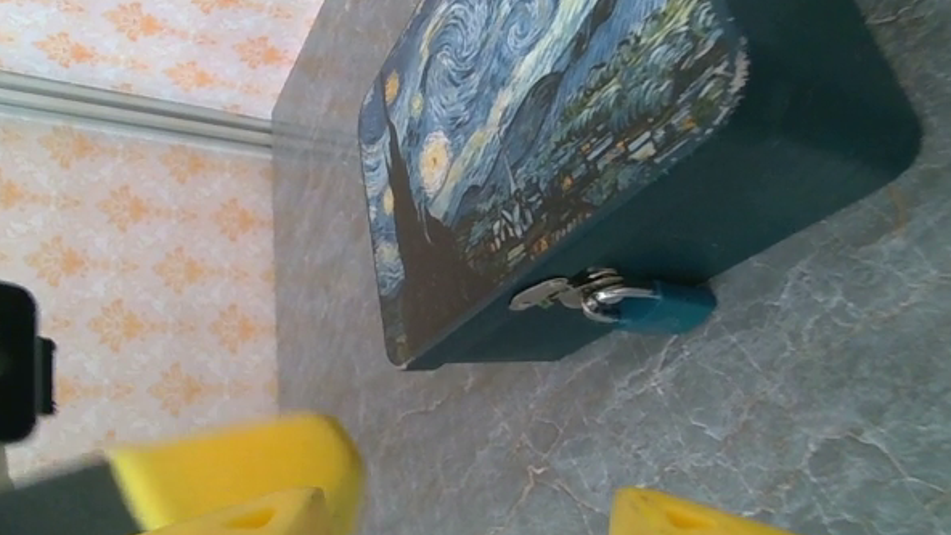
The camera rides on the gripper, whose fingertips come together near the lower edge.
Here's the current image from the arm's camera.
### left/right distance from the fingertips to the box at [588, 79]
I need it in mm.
Right: 29 mm.

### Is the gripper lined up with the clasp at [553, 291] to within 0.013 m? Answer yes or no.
No.

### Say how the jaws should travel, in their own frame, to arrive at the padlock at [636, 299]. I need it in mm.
Right: 54 mm / down: 21 mm / forward: 109 mm.

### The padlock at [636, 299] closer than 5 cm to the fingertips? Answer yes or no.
No.

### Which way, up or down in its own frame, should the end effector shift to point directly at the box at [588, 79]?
Up.

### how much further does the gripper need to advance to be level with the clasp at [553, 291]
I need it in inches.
Approx. 3.7 in.

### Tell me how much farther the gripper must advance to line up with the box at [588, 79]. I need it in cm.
Approx. 9.2 cm.

